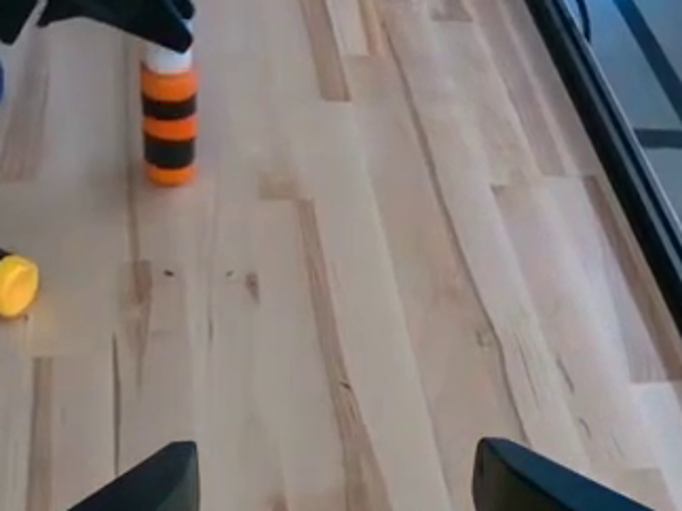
Operator: How far are the gripper fingertips from the orange tube near <167, 115>? Reply in plain English.
Robot: It's 35 cm.
